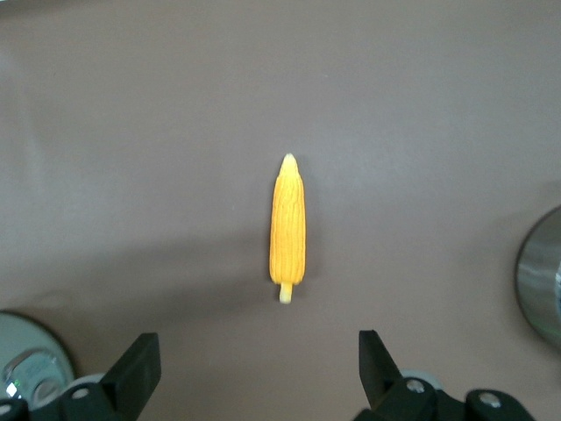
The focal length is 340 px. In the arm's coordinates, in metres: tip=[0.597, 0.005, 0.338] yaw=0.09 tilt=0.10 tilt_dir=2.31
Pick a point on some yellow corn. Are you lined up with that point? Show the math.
Yellow corn: at (287, 258)
Going straight down, the gripper lands at: (286, 247)
Gap right in the picture ≈ 0.001 m
Gap up in the picture ≈ -0.016 m
Picture right, in the arm's axes = (cos(yaw), sin(yaw)) = (cos(0.09), sin(0.09)) = (0.996, 0.090)
Picture up, in the arm's axes = (-sin(yaw), cos(yaw)) = (-0.090, 0.996)
Move = gap right × picture right + gap up × picture up = 0.001 × (0.996, 0.090) + (-0.016) × (-0.090, 0.996) = (0.002, -0.016) m
New position = tip + move = (0.597, 0.005) + (0.002, -0.016) = (0.599, -0.011) m
Length of the move = √(0.002² + (-0.016)²) = 0.016 m
Lined up (within 0.02 m)? 0.016 < 0.02, so yes
